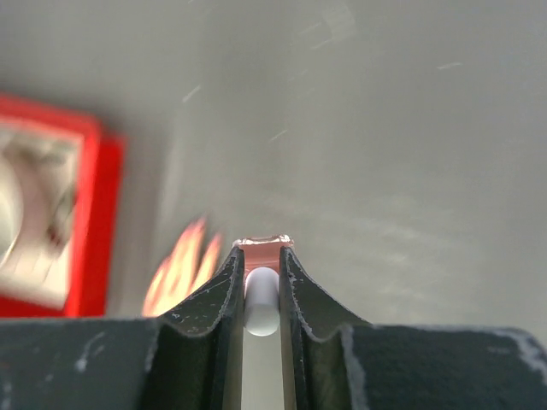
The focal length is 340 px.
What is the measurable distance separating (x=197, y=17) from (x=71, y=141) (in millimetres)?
202

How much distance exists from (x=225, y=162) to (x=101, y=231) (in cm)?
17.2

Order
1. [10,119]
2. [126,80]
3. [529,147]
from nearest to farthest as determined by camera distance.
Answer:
[529,147], [10,119], [126,80]

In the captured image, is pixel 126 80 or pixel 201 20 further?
pixel 126 80

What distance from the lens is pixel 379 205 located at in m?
0.367

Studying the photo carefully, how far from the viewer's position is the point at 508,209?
344mm

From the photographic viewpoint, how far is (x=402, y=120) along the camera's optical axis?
350 millimetres

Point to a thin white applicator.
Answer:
(261, 303)

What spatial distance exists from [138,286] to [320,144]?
0.296 meters

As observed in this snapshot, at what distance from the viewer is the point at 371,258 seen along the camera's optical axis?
14.86 inches

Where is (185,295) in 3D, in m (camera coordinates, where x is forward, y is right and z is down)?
(0.396, -0.104, 0.105)

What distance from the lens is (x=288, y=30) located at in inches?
14.09

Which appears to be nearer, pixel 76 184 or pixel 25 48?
pixel 76 184

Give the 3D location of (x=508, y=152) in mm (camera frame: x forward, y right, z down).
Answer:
(336, 238, -56)

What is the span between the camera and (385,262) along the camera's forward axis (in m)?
0.375

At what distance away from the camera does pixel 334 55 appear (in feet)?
1.159

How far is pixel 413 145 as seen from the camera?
35.2 cm

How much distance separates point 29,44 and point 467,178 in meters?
0.544
